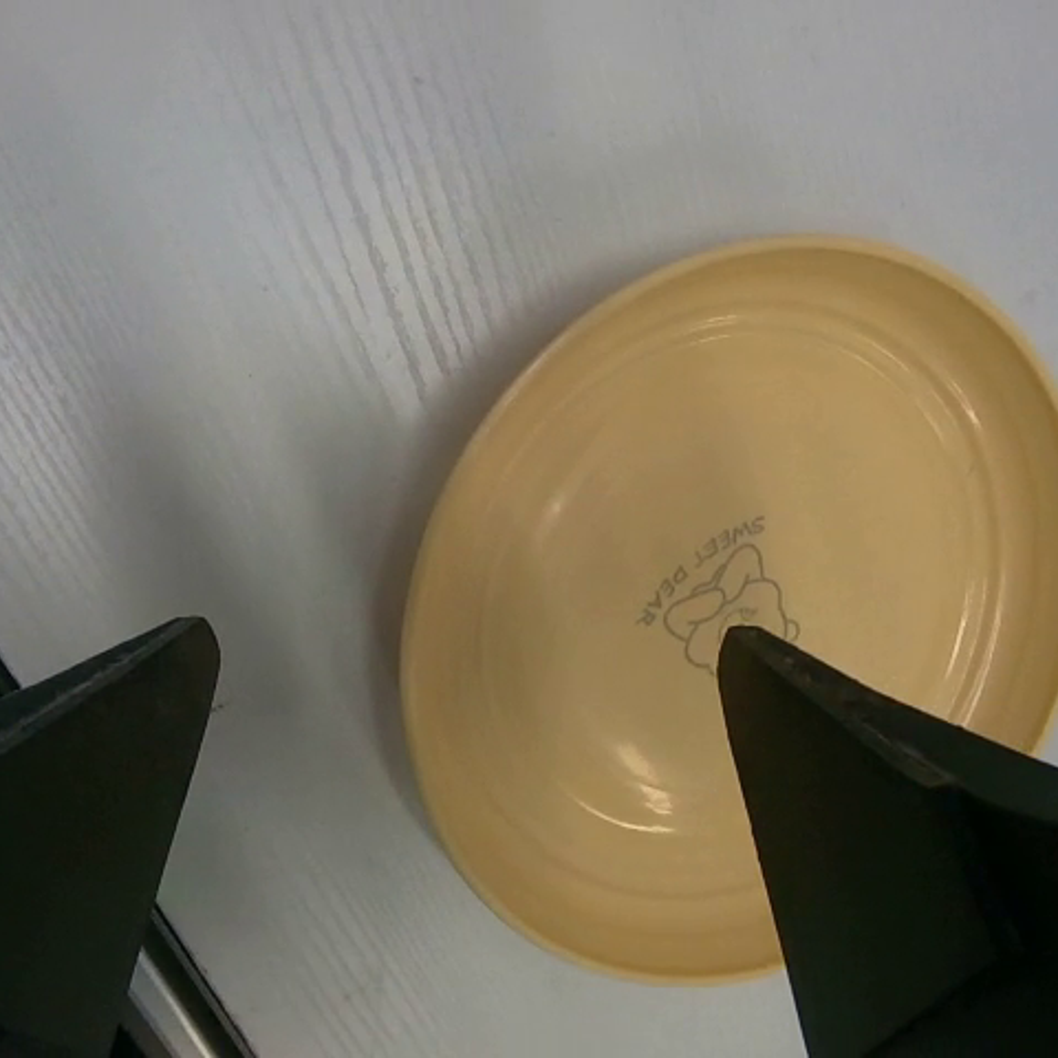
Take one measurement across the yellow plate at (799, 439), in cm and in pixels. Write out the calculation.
True size ≈ 19.4 cm
Edge pixels: (444, 841), (1026, 345)
Size in pixels = √((1026 − 444)² + (841 − 345)²) = 765 px
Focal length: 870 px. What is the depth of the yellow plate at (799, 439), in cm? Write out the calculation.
Distance = focal length × true size / size in pixels = 870 × 19.4 / 765 = 22.1 cm
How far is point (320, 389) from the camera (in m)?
0.197
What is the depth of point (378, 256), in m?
0.195
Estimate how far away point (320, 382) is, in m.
0.197
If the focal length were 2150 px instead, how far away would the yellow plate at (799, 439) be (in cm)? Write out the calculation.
Distance = focal length × true size / size in pixels = 2150 × 19.4 / 765 = 54.5 cm
